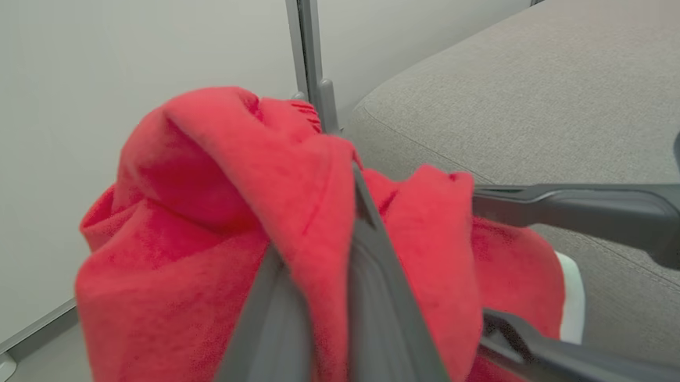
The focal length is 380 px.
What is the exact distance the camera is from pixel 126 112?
0.57m

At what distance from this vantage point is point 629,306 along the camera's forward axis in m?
0.35

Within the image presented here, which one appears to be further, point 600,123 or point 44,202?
point 44,202

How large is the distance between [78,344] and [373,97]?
2.188 feet

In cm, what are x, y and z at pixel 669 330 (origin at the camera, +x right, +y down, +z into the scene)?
(28.4, 12.0, 33.3)

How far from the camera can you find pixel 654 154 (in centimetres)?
40.3

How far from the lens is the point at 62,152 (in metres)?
0.54

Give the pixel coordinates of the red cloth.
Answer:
(191, 249)

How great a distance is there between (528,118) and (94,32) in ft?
1.92

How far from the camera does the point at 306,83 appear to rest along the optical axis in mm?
809

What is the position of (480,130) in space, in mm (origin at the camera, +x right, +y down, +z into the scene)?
(176, -77, 471)

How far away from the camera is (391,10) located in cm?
86.4

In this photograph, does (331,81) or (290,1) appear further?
(331,81)

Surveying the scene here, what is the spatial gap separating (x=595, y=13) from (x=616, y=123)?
15.39 inches

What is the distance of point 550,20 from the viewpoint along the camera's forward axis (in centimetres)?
68.6

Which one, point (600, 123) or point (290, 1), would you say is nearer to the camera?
point (600, 123)

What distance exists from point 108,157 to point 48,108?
0.374 feet

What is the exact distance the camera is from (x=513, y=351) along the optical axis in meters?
0.10
